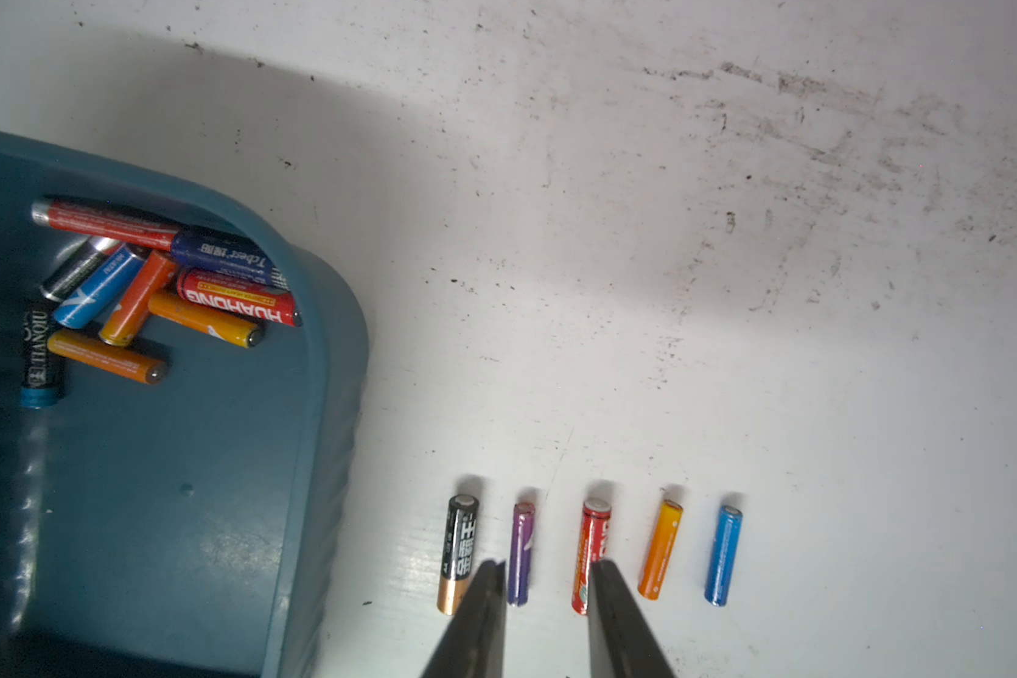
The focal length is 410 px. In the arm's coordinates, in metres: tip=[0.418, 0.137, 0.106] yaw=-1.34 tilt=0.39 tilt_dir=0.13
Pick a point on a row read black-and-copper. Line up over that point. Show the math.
Row read black-and-copper: at (457, 554)
Where the gripper would land: (529, 450)
Offset right in the image ≈ -0.032 m
Offset up in the image ≈ -0.040 m
Image right, in the arm's axes = (cos(yaw), sin(yaw)) = (cos(-1.34), sin(-1.34)) = (0.229, -0.973)
Image up, in the arm's axes = (-sin(yaw), cos(yaw)) = (0.973, 0.229)
Move = offset right × image right + offset up × image up = -0.032 × (0.229, -0.973) + (-0.040) × (0.973, 0.229) = (-0.046, 0.022) m
New position = tip + move = (0.418, 0.137) + (-0.046, 0.022) = (0.372, 0.159) m
Length of the move = √((-0.046)² + 0.022²) = 0.051 m
Already lined up (within 0.02 m)? 0.051 ≥ 0.02, so no
